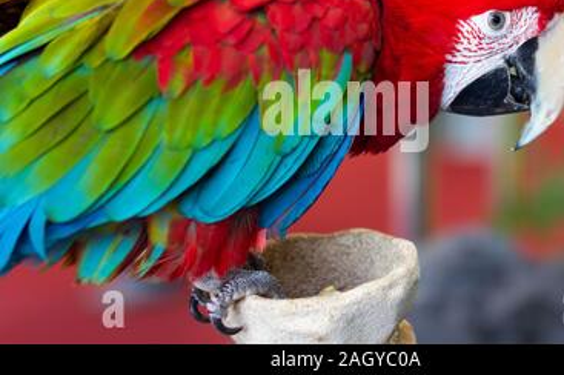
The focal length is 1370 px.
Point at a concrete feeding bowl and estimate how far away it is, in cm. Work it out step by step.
Pixel: (332, 291)
Edge pixels: (226, 317), (418, 271)
Size in pixels = √((418 − 226)² + (317 − 271)²) = 197 px
Physical size ≈ 12.0 cm
Depth = focal length × physical size / size in pixels = 1370 × 12.0 / 197 = 83.5 cm
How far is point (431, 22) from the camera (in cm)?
87.3
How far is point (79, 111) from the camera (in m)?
0.794
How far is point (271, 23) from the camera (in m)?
0.830
